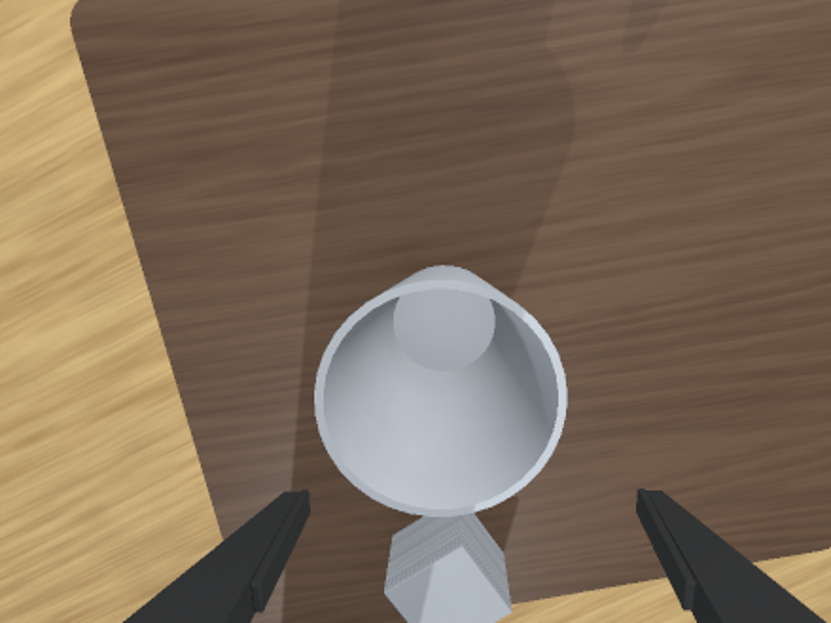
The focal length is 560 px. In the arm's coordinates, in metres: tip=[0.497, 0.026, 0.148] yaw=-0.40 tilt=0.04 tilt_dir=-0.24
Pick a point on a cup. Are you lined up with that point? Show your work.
Cup: at (440, 394)
Where the gripper would land: (461, 340)
Gap right in the image ≈ -0.011 m
Gap up in the image ≈ -0.021 m
Image right, in the arm's axes = (cos(yaw), sin(yaw)) = (cos(-0.40), sin(-0.40)) = (0.921, -0.389)
Image up, in the arm's axes = (-sin(yaw), cos(yaw)) = (0.389, 0.921)
Move = gap right × image right + gap up × image up = -0.011 × (0.921, -0.389) + (-0.021) × (0.389, 0.921) = (-0.018, -0.015) m
Goal = tip + move = (0.497, 0.026) + (-0.018, -0.015) = (0.479, 0.011) m
Distance to move = √((-0.018)² + (-0.015)²) = 0.023 m
Lined up (within 0.02 m)? 0.023 ≥ 0.02, so no
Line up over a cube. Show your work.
Cube: at (447, 580)
Where the gripper would land: (461, 340)
Gap right in the image ≈ -0.008 m
Gap up in the image ≈ -0.114 m
Image right, in the arm's axes = (cos(yaw), sin(yaw)) = (cos(-0.40), sin(-0.40)) = (0.921, -0.389)
Image up, in the arm's axes = (-sin(yaw), cos(yaw)) = (0.389, 0.921)
Move = gap right × image right + gap up × image up = -0.008 × (0.921, -0.389) + (-0.114) × (0.389, 0.921) = (-0.052, -0.102) m
Goal = tip + move = (0.497, 0.026) + (-0.052, -0.102) = (0.445, -0.076) m
Distance to move = √((-0.052)² + (-0.102)²) = 0.114 m
Lined up to begin with (within 0.02 m)? 0.114 ≥ 0.02, so no
